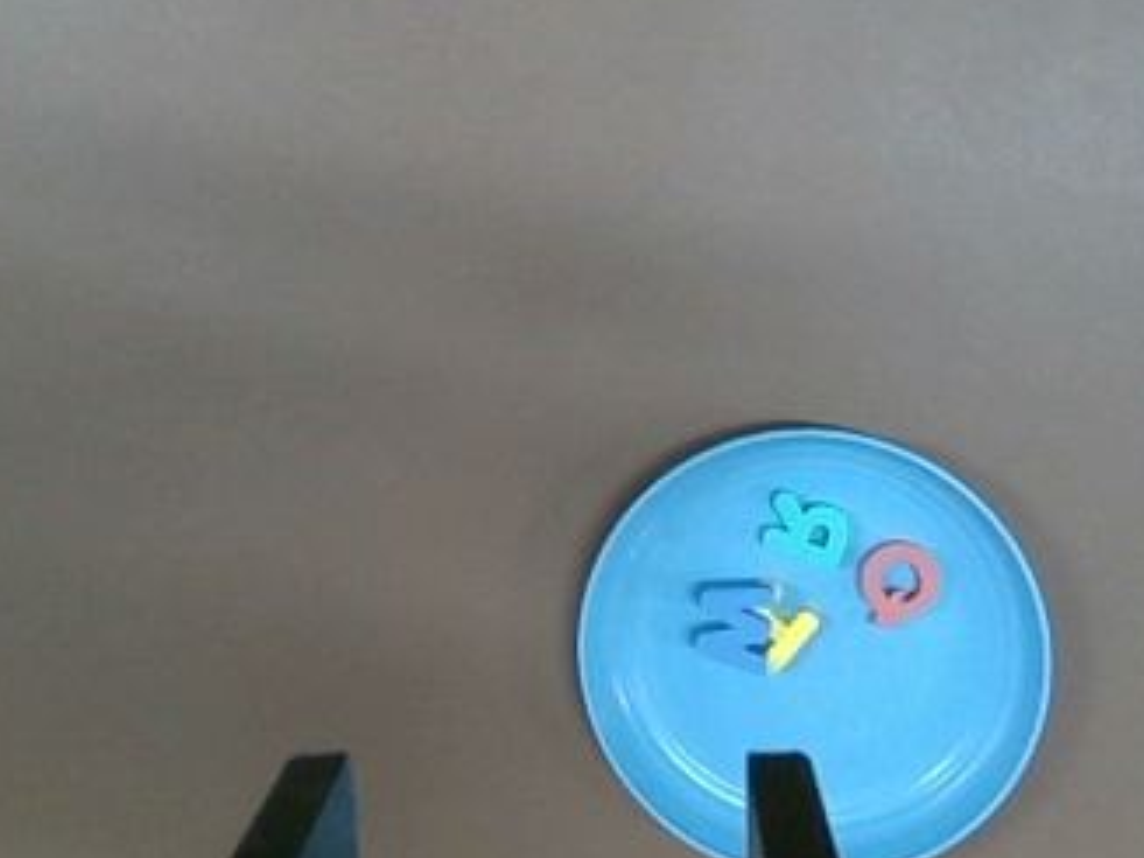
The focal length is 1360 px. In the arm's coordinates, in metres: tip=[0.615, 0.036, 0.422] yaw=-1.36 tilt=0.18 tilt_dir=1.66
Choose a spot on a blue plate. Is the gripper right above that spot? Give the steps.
Blue plate: at (816, 653)
Spot straight below the gripper: (775, 361)
Gap right in the image ≈ 0.018 m
Gap up in the image ≈ -0.127 m
Image right, in the arm's axes = (cos(yaw), sin(yaw)) = (cos(-1.36), sin(-1.36)) = (0.209, -0.978)
Image up, in the arm's axes = (-sin(yaw), cos(yaw)) = (0.978, 0.209)
Move = gap right * image right + gap up * image up = 0.018 * (0.209, -0.978) + (-0.127) * (0.978, 0.209) = (-0.120, -0.044) m
New position = tip + move = (0.615, 0.036) + (-0.120, -0.044) = (0.495, -0.008) m
Length of the move = sqrt((-0.120)^2 + (-0.044)^2) = 0.128 m
Lined up (within 0.02 m)? 0.128 >= 0.02, so no
